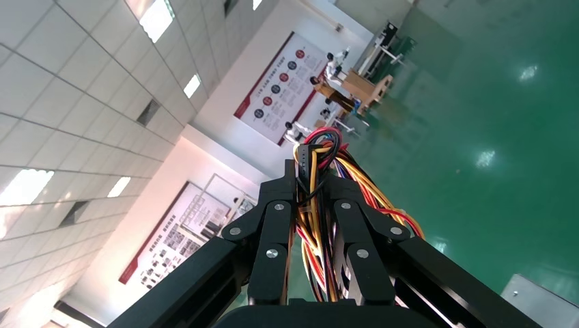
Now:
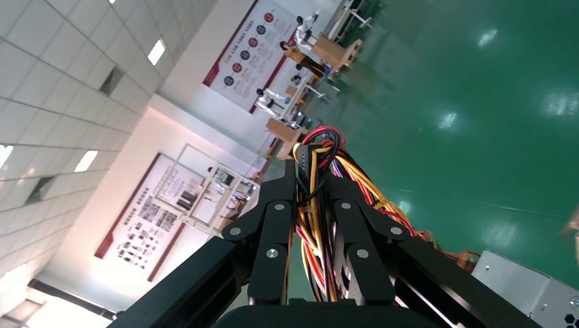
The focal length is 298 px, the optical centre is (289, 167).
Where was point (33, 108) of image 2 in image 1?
[75, 137]
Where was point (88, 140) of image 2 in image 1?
[122, 167]
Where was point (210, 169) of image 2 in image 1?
[236, 199]
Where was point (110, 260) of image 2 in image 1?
[133, 286]
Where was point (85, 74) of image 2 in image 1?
[125, 106]
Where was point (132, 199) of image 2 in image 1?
[159, 226]
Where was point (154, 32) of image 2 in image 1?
[191, 68]
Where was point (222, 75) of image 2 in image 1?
[252, 108]
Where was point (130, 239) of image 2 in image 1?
[154, 266]
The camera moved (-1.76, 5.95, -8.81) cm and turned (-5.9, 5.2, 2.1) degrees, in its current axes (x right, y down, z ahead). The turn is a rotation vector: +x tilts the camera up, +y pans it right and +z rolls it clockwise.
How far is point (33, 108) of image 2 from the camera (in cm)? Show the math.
In image 1: (75, 137)
Lens distortion: small
Corrected for the turn = (75, 137) rotated by (5.9, -5.2, -2.1) degrees = (26, 111)
Shift in x = 26 − 33 = -7 px, too small to triangulate
Depth by eye ≈ 371.5 cm
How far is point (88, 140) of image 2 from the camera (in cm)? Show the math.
In image 1: (122, 167)
Lens distortion: small
Corrected for the turn = (122, 167) rotated by (5.9, -5.2, -2.1) degrees = (83, 142)
Shift in x = 83 − 88 = -5 px, too small to triangulate
Depth by eye ≈ 545.0 cm
